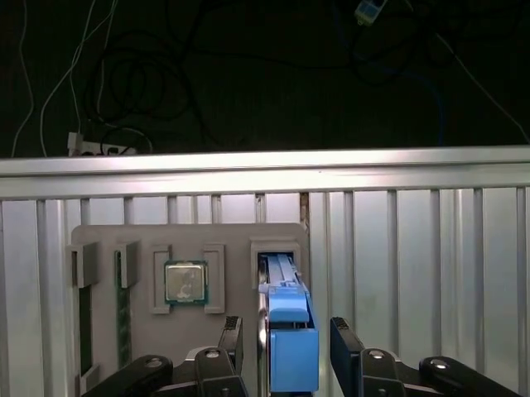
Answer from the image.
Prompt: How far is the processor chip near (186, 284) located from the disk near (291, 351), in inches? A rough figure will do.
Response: 6

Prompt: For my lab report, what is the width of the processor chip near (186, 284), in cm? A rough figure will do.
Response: 4

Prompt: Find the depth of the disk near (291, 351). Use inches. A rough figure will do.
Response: 5

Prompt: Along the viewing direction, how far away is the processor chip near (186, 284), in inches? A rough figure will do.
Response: 11

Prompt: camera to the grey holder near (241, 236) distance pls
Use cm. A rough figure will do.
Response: 29

